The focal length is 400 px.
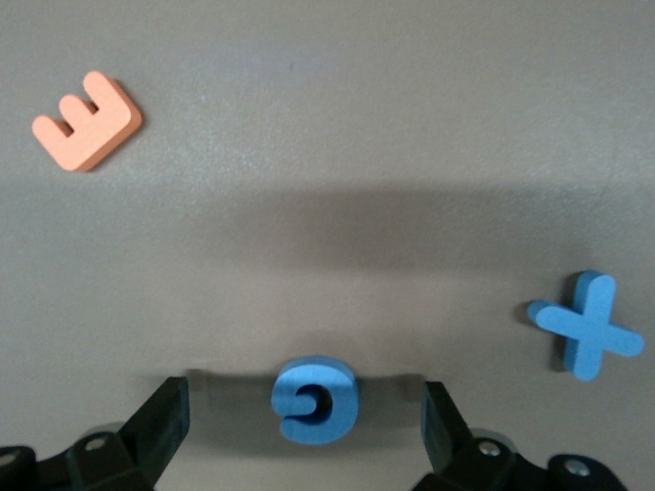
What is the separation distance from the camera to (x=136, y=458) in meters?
0.112

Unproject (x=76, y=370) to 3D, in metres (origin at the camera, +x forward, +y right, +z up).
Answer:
(0.151, -0.098, -0.046)

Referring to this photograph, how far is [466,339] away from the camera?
14.6 centimetres

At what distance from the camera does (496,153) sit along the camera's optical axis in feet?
0.446

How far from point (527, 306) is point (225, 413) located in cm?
12.0

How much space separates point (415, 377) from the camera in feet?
0.487

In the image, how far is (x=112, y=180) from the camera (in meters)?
0.140

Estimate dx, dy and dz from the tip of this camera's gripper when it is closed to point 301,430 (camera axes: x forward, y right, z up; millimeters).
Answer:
(-19, 0, -4)

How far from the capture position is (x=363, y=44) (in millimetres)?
132

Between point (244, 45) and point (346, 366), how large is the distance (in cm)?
11.9

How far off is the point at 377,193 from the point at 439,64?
0.047 meters

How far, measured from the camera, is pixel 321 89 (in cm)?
13.4

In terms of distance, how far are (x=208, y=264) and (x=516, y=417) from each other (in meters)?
0.129

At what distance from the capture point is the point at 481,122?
0.441ft

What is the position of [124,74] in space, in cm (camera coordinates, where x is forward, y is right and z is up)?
(13.5, -7.1, 6.0)

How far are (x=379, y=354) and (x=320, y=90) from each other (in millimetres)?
96

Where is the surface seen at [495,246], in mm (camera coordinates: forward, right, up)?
(140, 59, 1)

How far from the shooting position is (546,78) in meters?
0.132

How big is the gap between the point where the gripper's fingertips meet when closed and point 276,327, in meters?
0.039

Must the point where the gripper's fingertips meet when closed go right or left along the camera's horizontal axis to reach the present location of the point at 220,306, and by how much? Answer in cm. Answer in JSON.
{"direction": "left", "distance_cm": 3.0}

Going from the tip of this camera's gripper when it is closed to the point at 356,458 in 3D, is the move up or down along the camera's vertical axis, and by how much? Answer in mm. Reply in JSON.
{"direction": "down", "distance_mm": 19}

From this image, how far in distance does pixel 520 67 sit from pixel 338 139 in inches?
2.57
